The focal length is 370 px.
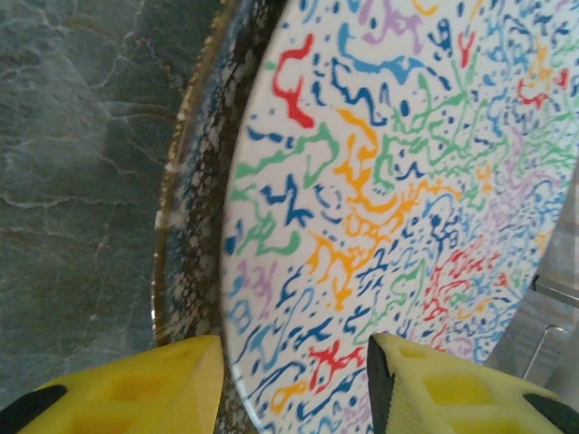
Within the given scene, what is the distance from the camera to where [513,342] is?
36.5 cm

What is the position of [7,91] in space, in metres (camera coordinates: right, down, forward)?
(-0.054, -0.024, 0.069)

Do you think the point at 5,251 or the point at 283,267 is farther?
the point at 283,267

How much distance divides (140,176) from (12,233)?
2.9cm

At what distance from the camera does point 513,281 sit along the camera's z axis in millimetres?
235

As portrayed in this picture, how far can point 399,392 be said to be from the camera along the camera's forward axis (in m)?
0.07

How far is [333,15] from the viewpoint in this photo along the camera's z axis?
9.5 centimetres

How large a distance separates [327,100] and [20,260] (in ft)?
0.28

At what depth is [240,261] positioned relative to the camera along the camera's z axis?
97mm

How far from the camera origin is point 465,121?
152 millimetres

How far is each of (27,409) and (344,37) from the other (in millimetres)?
107

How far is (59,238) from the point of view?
0.08m

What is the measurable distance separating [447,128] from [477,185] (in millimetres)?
45

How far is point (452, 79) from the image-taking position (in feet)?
0.45

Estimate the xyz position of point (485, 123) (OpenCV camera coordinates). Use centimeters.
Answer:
(8.7, -4.1, 16.3)

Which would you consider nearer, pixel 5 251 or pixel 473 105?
pixel 5 251

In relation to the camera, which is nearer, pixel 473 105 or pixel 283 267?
pixel 283 267

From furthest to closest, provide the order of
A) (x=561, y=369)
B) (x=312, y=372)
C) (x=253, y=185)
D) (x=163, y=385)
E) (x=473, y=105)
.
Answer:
1. (x=561, y=369)
2. (x=473, y=105)
3. (x=312, y=372)
4. (x=253, y=185)
5. (x=163, y=385)

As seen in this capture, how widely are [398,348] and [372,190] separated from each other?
0.196 feet

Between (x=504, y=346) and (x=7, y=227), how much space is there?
407 millimetres

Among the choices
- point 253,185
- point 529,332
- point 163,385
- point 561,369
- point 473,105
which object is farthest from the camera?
point 529,332

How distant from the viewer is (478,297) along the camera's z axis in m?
0.21

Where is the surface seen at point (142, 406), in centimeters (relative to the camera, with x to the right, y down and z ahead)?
(-2.5, 3.2, 6.1)
